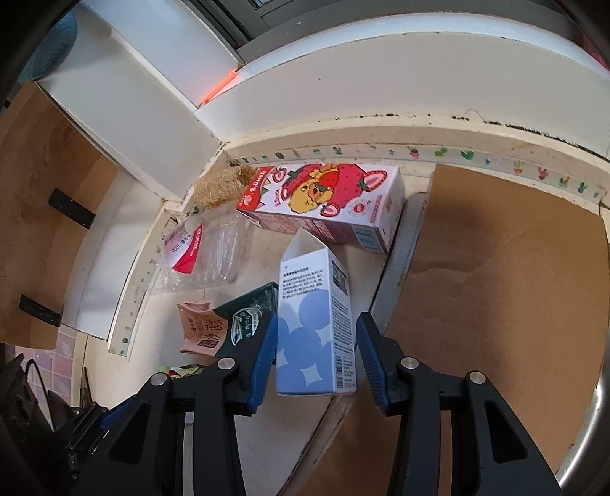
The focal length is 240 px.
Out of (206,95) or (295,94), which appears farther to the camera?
(206,95)

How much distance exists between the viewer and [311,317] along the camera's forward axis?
113mm

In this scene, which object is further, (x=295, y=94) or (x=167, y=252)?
(x=167, y=252)

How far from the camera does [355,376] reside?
119 mm

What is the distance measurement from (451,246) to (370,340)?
0.082m

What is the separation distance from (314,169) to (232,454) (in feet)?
0.582

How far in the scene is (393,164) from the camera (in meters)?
0.175

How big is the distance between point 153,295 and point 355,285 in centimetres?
27.2

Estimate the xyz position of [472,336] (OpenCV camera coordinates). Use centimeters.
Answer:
(8.9, 4.1, 10.3)

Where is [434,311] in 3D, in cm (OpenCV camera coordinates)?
(7.1, 2.8, 11.9)

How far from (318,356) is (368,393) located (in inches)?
1.76

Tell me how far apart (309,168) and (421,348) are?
0.149 meters

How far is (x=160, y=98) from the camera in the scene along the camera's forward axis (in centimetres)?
19.5

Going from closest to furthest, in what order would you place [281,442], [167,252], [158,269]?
[281,442]
[167,252]
[158,269]

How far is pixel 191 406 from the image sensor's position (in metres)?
0.064

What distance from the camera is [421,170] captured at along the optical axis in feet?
0.525

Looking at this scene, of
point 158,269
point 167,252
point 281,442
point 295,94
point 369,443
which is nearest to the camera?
point 369,443

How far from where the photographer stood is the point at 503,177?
0.404 ft

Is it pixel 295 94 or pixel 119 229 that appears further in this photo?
pixel 119 229

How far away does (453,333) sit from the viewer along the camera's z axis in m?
0.109

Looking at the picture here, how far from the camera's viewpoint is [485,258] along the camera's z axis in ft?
0.370

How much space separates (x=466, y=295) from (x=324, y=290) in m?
0.082

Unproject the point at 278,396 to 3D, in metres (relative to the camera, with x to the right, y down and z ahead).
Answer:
(-0.021, 0.093, 0.143)
